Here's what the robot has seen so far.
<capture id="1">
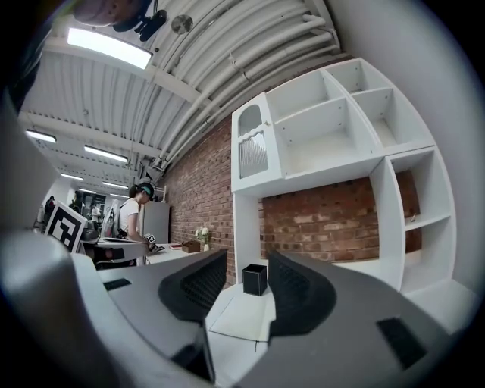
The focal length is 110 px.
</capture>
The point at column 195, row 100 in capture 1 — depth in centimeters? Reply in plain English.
The point at column 195, row 100 in capture 1 sits about 124.4 centimeters away.

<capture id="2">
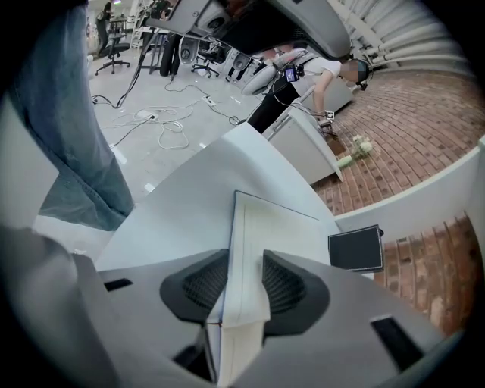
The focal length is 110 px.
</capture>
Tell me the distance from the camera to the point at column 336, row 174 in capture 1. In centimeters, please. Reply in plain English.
40.2 centimeters.

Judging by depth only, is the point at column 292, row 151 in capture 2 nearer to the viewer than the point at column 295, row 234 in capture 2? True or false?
false

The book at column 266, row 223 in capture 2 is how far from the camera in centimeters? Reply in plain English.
That's 14.7 centimeters.

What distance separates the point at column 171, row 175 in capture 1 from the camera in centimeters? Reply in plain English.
The point at column 171, row 175 in capture 1 sits about 253.0 centimeters away.

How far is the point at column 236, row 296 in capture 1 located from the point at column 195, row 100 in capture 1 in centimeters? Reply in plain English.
Around 203.6 centimeters, point to point.

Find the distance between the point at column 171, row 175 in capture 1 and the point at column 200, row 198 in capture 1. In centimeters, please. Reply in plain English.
That's roughly 174.3 centimeters.

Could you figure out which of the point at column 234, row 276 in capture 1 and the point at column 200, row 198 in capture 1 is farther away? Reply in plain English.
The point at column 200, row 198 in capture 1.

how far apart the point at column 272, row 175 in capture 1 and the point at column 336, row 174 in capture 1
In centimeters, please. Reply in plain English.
Straight line: 27.8 centimeters.

